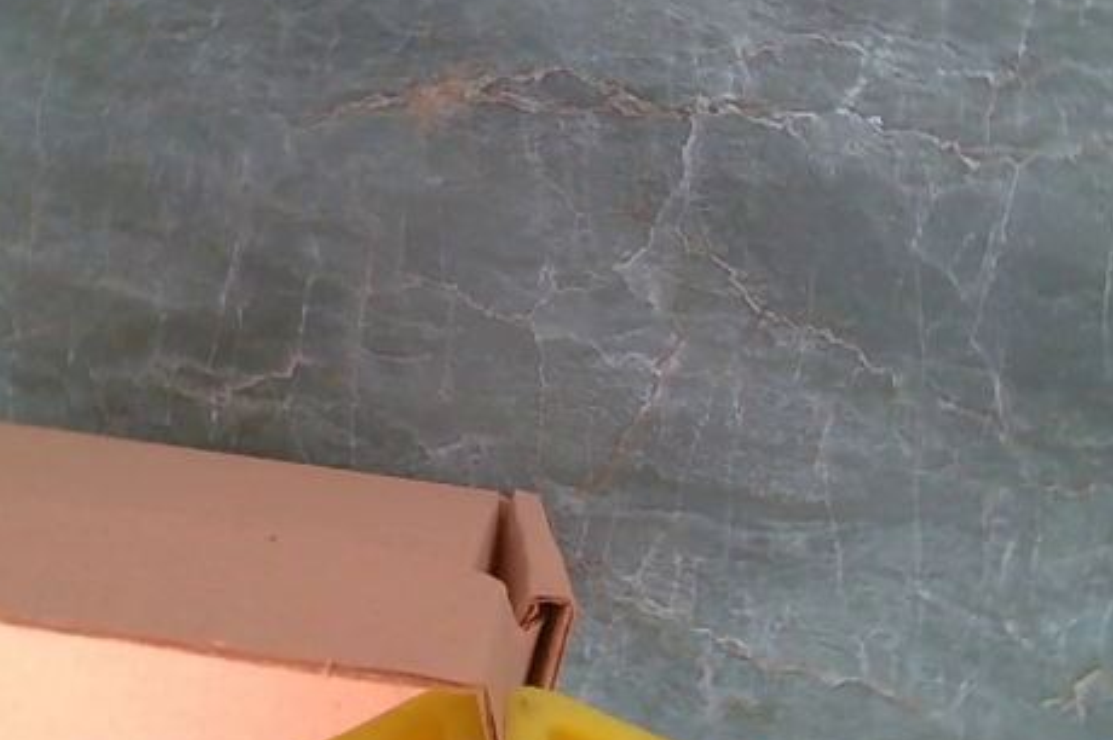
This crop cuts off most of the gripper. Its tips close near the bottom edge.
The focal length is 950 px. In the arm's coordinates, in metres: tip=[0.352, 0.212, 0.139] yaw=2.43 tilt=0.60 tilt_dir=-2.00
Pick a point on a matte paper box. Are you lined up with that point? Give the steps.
Matte paper box: pixel (8, 629)
Spot straight below the gripper: (607, 598)
Offset right in the image ≈ -0.050 m
Offset up in the image ≈ 0.010 m (measured parallel to the ground, though from here the point appears below the landing spot)
Image right, in the arm's axes = (cos(yaw), sin(yaw)) = (cos(2.43), sin(2.43)) = (-0.757, 0.653)
Image up, in the arm's axes = (-sin(yaw), cos(yaw)) = (-0.653, -0.757)
Move = offset right · image right + offset up · image up = -0.050 · (-0.757, 0.653) + 0.010 · (-0.653, -0.757) = (0.031, -0.040) m
New position = tip + move = (0.352, 0.212) + (0.031, -0.040) = (0.383, 0.172) m
Distance to move = √(0.031² + (-0.040)²) = 0.051 m
Lined up (within 0.02 m)? 0.051 ≥ 0.02, so no
